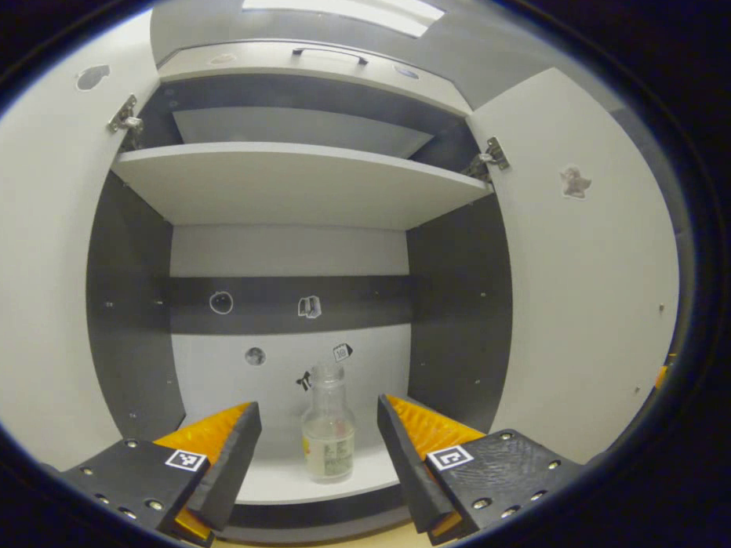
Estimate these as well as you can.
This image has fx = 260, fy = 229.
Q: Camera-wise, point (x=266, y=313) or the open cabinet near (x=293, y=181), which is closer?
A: The open cabinet near (x=293, y=181)
